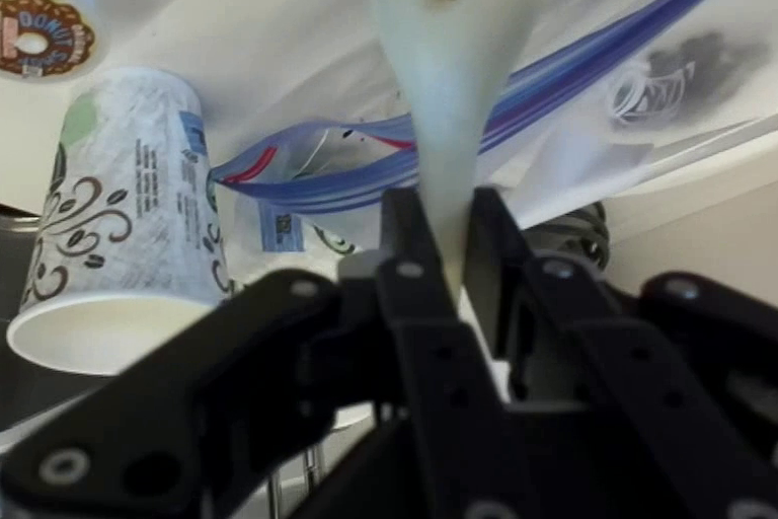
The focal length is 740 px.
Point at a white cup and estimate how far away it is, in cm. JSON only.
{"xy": [129, 280], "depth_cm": 26.0}
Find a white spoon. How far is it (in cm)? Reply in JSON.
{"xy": [453, 40], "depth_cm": 15.0}
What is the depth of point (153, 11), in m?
0.299
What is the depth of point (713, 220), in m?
0.513
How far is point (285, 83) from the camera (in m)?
0.347
